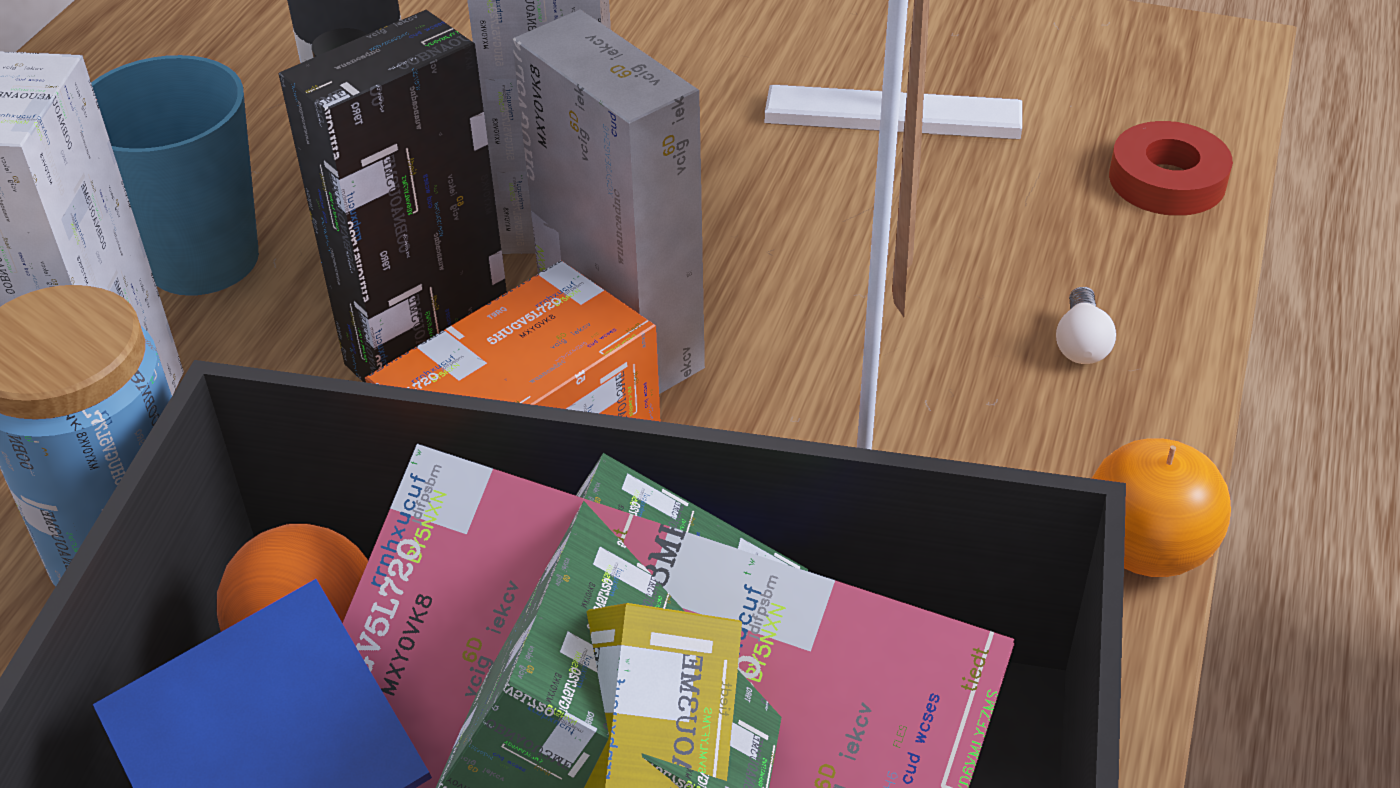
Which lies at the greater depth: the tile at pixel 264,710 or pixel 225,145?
Pixel 225,145
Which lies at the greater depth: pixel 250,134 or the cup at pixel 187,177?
Pixel 250,134
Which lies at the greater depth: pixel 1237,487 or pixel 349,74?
Pixel 1237,487
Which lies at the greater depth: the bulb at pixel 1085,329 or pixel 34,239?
The bulb at pixel 1085,329
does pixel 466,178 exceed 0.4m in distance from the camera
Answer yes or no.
Yes
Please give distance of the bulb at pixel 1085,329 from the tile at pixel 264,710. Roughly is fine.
About 0.47m
